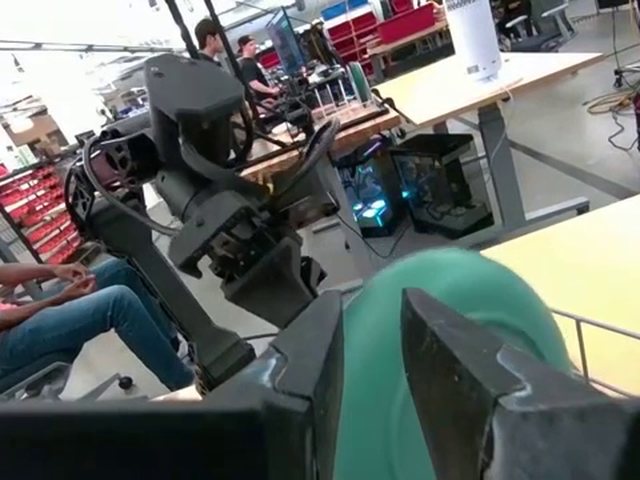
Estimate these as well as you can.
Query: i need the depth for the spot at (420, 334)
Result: around 0.09 m
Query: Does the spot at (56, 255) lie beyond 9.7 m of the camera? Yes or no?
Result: no
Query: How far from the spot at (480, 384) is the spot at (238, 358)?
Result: around 0.60 m
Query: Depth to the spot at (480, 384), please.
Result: around 0.06 m
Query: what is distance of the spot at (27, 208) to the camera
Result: around 3.94 m
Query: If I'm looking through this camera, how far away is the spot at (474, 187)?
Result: around 2.41 m
